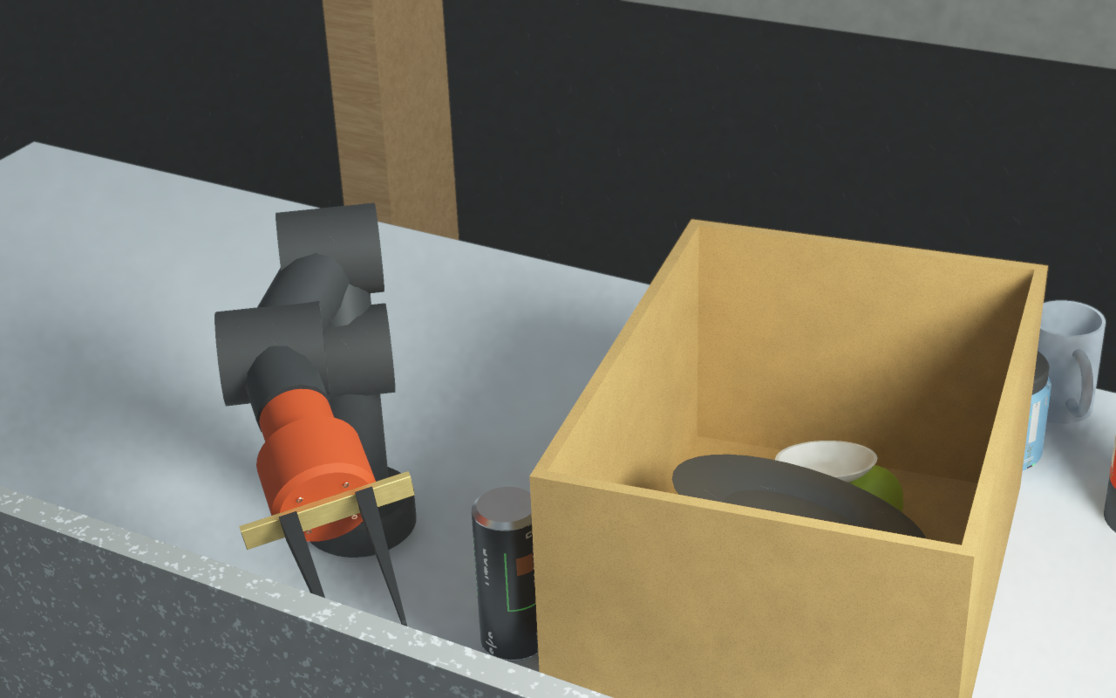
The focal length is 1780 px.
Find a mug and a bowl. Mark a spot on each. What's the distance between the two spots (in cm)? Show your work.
Mug: at (1071, 358), depth ~ 160.4 cm
Bowl: at (831, 458), depth ~ 149.8 cm
Difference across the image ~ 24.7 cm
Depth difference = 160.4 - 149.8 = 10.6 cm
Total distance = sqrt(difference across the image**2 + depth difference**2) = sqrt(24.7**2 + 10.6**2) = 26.9 cm
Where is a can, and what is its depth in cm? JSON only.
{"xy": [505, 573], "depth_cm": 133.5}
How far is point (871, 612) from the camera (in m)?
1.175
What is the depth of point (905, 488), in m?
1.558
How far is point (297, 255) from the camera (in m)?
1.406
